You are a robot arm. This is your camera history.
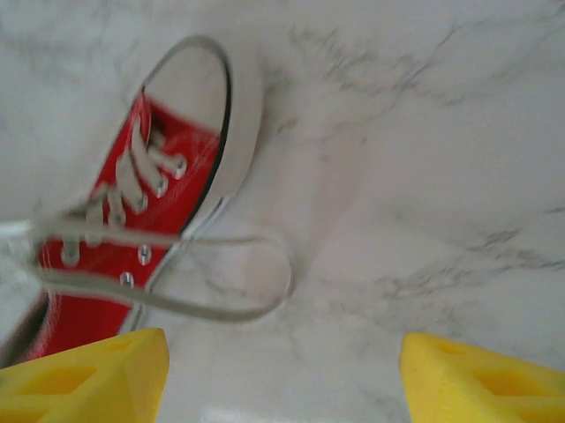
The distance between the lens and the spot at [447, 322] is 7 in.
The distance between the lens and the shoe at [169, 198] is 8 in.
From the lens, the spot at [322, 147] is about 8 in away.
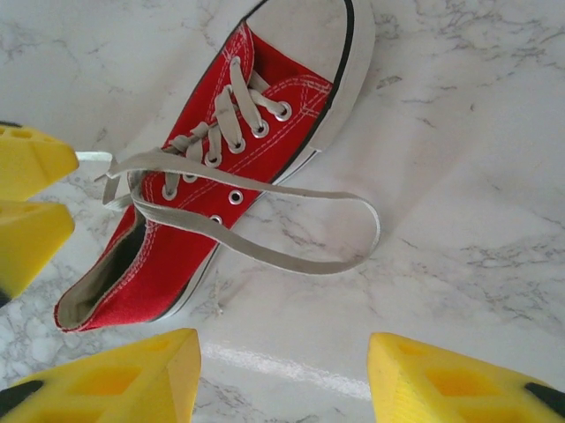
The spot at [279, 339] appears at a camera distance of 9 in.
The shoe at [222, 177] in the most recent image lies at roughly 7 in from the camera.
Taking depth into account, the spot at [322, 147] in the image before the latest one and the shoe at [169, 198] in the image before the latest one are 4 in apart.
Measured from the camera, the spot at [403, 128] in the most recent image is 8 in away.
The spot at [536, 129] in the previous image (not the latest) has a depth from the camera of 7 in.
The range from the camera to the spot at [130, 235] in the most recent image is 8 in.
